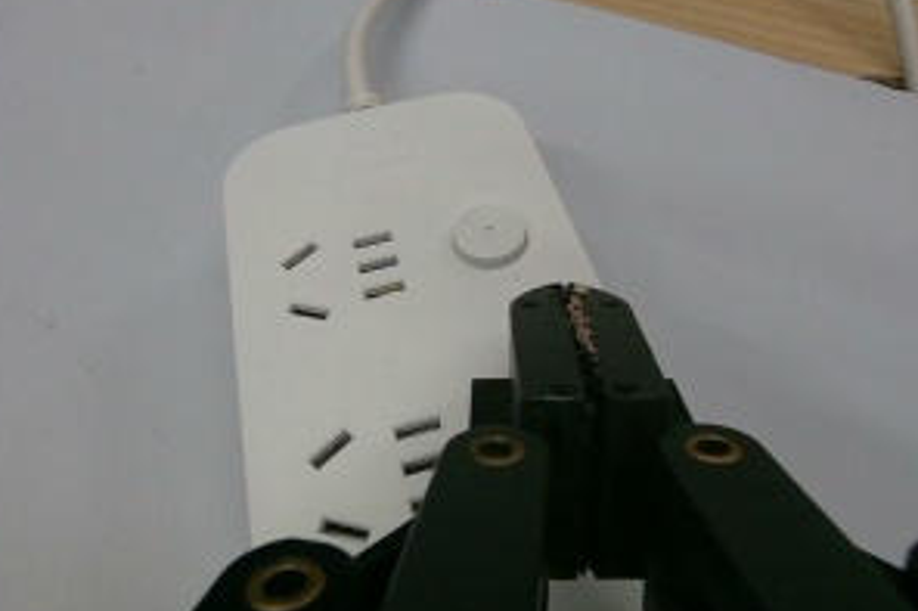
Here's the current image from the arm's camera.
Jaw opening for the round button, in centimetres? 1.4 centimetres.
distance camera the round button
[centimetres] 12.9 centimetres.
How far away does the power strip sit from the point where this was shot, in centimetres? 12.0 centimetres.
